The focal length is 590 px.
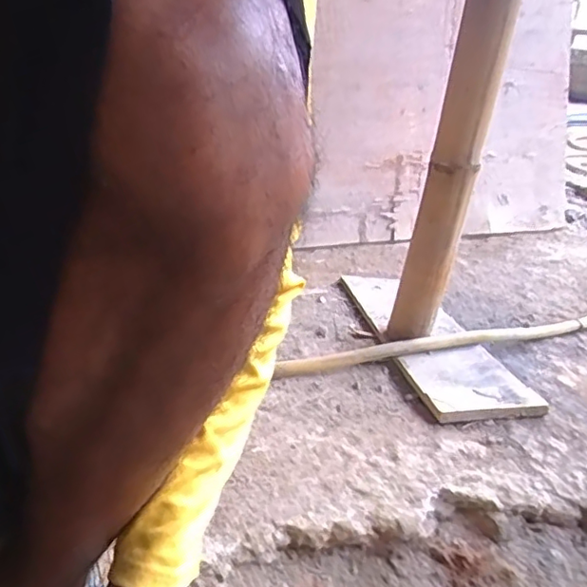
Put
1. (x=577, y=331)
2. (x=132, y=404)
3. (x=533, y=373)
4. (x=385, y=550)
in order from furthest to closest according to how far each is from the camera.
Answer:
(x=577, y=331) → (x=533, y=373) → (x=385, y=550) → (x=132, y=404)

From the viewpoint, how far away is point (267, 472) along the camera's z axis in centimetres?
64.3

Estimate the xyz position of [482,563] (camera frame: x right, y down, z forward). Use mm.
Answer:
(197, 282, 613)

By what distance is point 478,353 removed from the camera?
0.935 m

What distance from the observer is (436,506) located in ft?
2.109

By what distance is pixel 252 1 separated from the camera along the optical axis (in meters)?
0.176

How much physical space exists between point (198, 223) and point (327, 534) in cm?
46.9

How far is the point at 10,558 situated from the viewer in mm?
368

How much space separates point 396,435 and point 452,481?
9.5cm

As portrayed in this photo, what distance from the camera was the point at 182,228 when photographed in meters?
0.184

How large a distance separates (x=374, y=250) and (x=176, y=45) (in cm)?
138.1

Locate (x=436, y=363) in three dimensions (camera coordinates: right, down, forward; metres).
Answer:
(0.218, 0.107, 0.899)

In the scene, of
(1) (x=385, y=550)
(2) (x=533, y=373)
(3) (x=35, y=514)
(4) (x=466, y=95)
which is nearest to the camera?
(3) (x=35, y=514)

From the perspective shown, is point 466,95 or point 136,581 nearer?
point 136,581

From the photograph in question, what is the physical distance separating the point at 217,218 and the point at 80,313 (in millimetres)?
70

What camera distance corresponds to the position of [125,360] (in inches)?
9.11

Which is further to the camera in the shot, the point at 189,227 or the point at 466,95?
the point at 466,95

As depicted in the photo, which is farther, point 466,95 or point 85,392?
point 466,95

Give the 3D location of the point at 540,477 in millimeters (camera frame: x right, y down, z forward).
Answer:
(288, 214, 685)

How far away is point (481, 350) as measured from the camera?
37.07 inches

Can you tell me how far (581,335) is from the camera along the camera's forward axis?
3.611 feet

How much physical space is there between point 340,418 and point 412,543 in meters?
0.192

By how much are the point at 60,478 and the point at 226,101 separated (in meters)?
0.224
